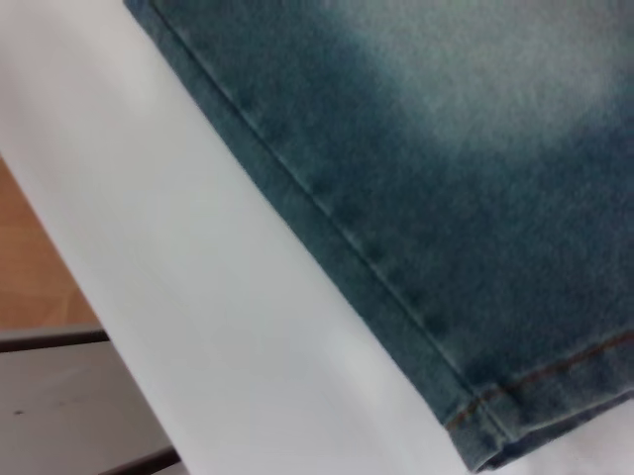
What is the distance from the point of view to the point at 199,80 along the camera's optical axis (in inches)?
10.51

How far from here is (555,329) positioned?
20.3 cm

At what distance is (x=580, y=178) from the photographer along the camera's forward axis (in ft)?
0.666

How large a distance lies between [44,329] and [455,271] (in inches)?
18.71

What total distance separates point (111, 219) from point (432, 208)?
15.5 cm

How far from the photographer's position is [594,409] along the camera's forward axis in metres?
0.196

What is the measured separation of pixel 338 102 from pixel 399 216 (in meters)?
0.053

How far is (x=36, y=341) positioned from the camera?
0.546 m

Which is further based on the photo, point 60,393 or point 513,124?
point 60,393

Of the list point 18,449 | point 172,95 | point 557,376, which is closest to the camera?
point 557,376

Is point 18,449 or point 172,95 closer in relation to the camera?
point 172,95

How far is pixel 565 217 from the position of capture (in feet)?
0.670

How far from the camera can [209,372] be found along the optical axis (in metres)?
0.259

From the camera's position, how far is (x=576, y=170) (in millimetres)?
204

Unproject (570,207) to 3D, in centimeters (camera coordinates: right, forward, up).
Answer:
(8.3, 20.4, 1.1)

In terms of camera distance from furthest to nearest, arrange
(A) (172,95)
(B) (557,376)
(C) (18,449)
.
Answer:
(C) (18,449) → (A) (172,95) → (B) (557,376)

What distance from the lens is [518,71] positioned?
0.213 m

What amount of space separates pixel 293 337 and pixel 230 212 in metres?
0.061

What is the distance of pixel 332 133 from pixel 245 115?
4.1 cm

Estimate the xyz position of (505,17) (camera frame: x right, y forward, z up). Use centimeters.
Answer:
(6.5, 21.6, 7.9)

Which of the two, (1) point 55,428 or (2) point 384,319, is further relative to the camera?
(1) point 55,428

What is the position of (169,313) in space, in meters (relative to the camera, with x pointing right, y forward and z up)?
(-0.069, 0.269, -0.033)

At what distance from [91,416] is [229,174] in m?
0.333
